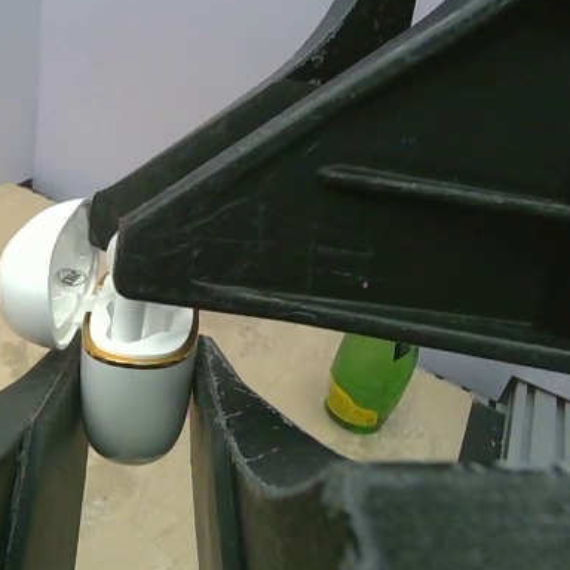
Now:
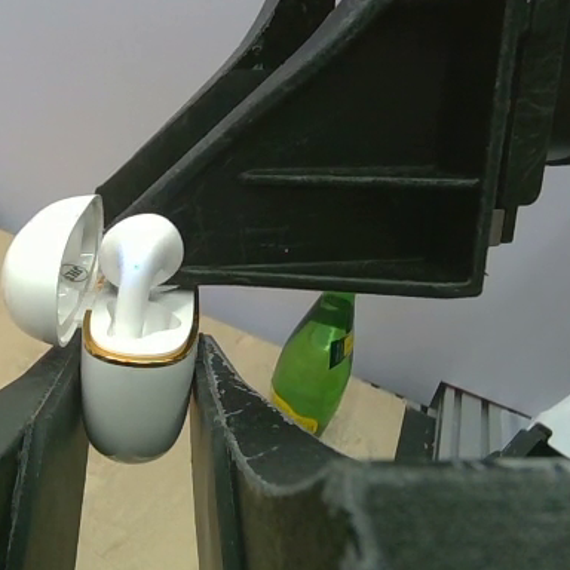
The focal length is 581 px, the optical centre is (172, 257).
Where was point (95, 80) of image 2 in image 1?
[156, 53]
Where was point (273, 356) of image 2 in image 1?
[334, 344]
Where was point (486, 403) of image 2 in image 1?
[561, 400]
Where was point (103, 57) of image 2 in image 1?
[164, 28]
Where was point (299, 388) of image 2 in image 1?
[360, 378]
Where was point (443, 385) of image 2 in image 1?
[514, 379]
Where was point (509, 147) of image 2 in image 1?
moved
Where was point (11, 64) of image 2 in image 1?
[71, 36]
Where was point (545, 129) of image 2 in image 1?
moved
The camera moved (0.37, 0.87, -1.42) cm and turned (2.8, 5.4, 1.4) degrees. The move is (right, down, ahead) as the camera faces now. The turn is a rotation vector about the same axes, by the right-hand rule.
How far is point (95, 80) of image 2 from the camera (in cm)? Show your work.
Match in image 1: (156, 53)
Lens distortion: small
Without the rotation = (156, 53) rotated by (-2.8, -5.4, -1.4) degrees = (97, 84)
Disparity in y = 84 - 80 = 4 px, too small to triangulate
Estimated depth ≈ 77.0 cm
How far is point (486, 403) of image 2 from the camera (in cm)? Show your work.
Match in image 1: (561, 400)
Lens distortion: too large to triangulate
Estimated depth ≈ 66.4 cm
